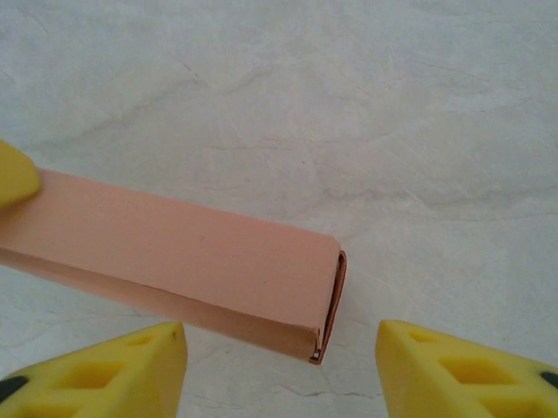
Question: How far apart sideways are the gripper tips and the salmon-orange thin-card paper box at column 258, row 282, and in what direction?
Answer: 0.3 inches left

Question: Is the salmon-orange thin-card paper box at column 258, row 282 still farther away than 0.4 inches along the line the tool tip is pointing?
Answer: Yes

